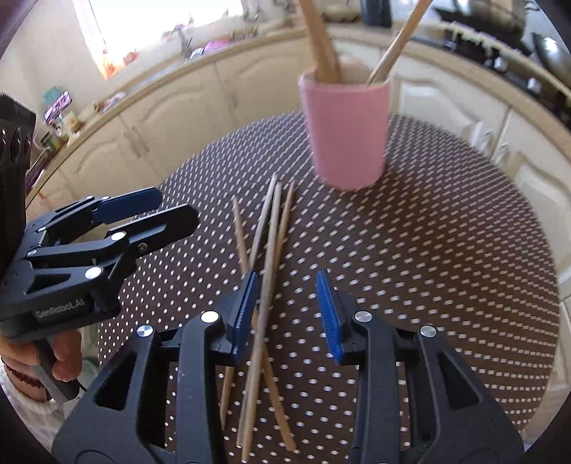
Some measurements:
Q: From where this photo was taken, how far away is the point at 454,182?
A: Roughly 7.8 in.
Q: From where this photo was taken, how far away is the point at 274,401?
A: Roughly 4.7 in.
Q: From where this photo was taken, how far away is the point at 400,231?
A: Roughly 7.1 in.
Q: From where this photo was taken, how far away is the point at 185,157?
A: Roughly 34.7 in.
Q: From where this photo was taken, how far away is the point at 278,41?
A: Roughly 25.9 in.
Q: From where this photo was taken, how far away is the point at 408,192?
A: Roughly 7.9 in.
